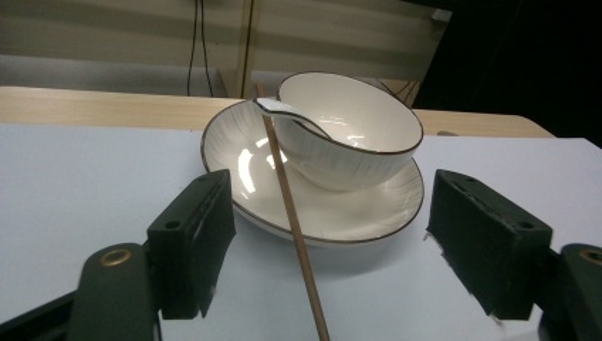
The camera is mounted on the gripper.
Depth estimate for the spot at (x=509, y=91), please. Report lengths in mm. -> 1205mm.
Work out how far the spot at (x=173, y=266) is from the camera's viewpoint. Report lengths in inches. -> 2.6in.
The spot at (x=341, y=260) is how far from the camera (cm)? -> 21.5cm.
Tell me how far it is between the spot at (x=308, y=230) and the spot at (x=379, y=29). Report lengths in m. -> 1.582m.
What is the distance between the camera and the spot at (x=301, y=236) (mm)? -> 179mm.
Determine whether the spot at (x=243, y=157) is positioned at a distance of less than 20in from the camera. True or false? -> True.
